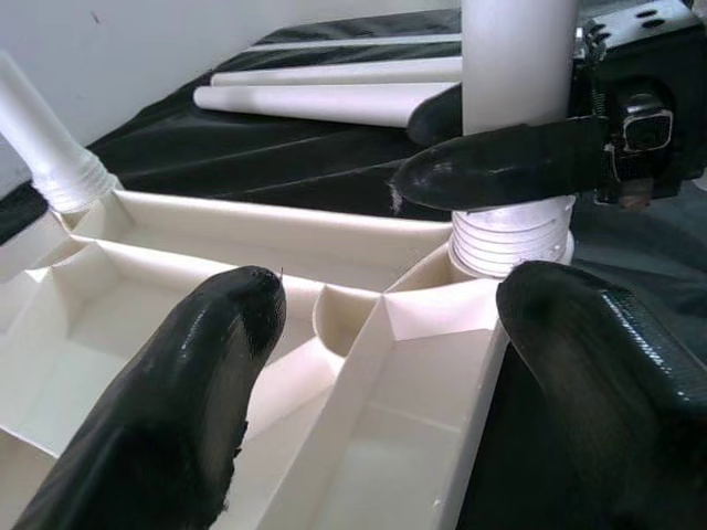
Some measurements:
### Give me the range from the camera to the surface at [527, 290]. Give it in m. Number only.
0.088

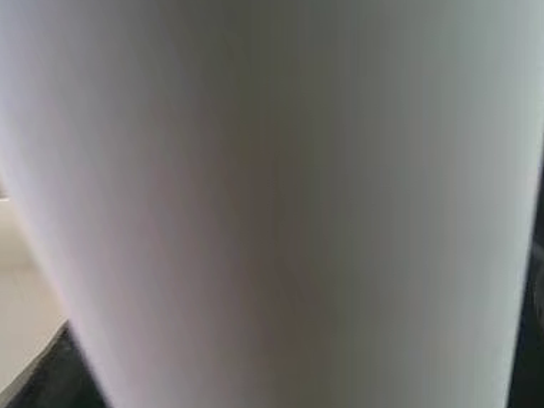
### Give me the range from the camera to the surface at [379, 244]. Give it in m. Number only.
0.047

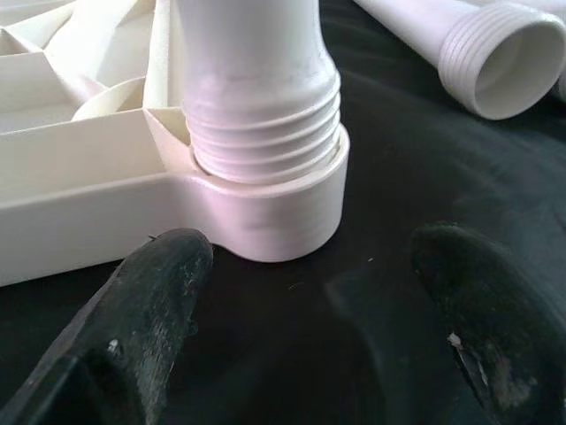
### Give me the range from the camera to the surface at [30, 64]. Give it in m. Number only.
0.214

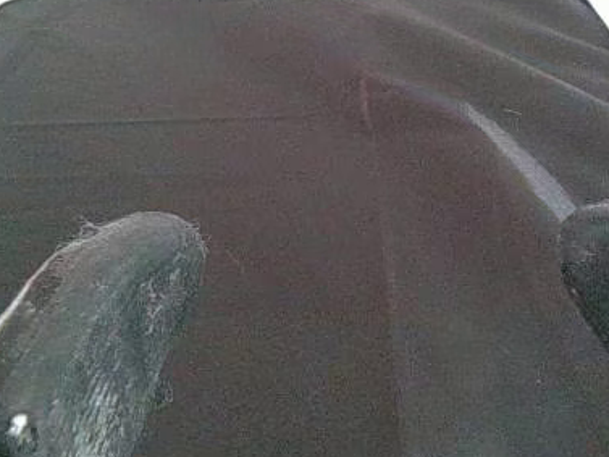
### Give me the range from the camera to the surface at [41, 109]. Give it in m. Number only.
0.364

